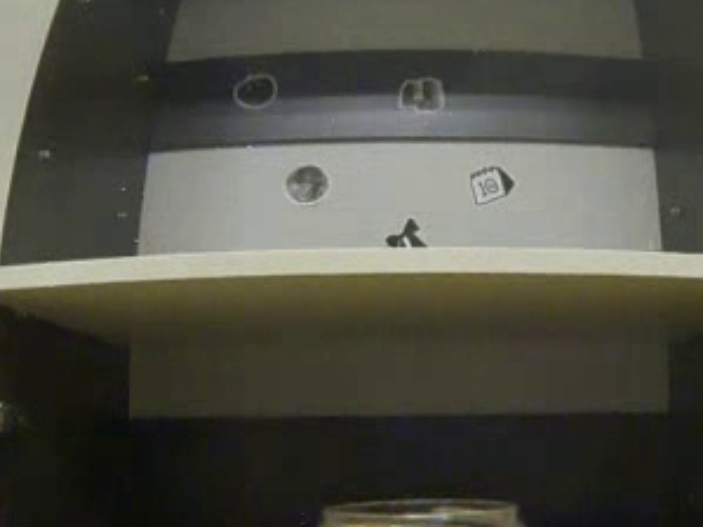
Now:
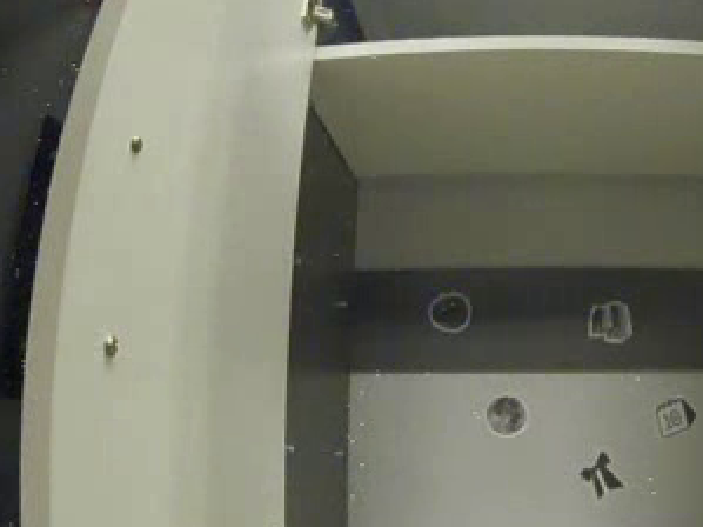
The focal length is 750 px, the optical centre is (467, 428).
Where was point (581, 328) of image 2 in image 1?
[392, 101]
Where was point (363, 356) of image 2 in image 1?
[163, 135]
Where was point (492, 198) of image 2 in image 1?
out of view
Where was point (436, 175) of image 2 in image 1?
out of view
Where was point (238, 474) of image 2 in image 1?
out of view
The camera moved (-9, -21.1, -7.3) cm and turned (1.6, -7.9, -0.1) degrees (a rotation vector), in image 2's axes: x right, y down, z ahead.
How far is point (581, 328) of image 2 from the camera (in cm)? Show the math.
Match in image 1: (392, 101)
Lens distortion: too large to triangulate
Depth ≈ 70.8 cm
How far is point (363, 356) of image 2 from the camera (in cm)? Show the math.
Match in image 1: (163, 135)
Lens distortion: too large to triangulate
Depth ≈ 72.4 cm
